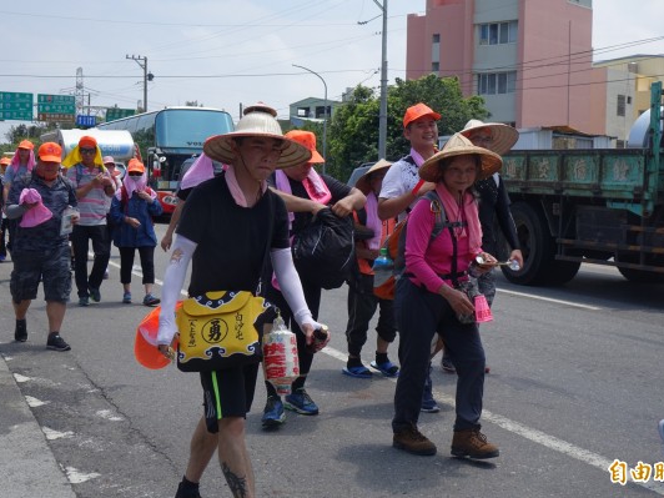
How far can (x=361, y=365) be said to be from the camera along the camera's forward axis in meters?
7.47

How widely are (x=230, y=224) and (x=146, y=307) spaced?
24.8 feet

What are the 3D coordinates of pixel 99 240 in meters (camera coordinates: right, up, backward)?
(-2.78, 0.10, -11.29)

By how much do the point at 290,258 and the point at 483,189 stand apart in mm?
2542

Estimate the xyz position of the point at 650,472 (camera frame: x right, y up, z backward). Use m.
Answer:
(1.72, -1.20, -5.05)

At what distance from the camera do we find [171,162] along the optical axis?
95.0ft

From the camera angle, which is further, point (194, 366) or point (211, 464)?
point (211, 464)

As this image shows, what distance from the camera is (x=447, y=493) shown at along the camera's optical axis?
15.5ft

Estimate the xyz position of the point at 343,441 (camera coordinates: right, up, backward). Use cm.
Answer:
(7, -116, -568)

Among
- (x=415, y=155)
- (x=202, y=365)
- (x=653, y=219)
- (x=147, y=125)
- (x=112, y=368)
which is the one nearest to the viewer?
(x=202, y=365)

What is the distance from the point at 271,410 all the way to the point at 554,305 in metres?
6.62

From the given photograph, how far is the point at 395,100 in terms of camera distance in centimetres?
4153

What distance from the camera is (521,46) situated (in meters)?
54.6

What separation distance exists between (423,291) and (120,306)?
6.90m

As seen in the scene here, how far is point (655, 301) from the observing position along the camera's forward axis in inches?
482

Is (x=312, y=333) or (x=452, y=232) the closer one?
(x=312, y=333)

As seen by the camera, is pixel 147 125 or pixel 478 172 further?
pixel 147 125

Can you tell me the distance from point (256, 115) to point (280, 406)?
2.41 metres

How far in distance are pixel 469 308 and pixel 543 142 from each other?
2135 centimetres

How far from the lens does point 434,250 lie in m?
5.11

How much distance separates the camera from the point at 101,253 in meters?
11.4

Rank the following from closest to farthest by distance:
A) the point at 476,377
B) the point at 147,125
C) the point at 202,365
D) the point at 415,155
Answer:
1. the point at 202,365
2. the point at 476,377
3. the point at 415,155
4. the point at 147,125

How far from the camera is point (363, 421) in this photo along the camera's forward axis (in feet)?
20.1
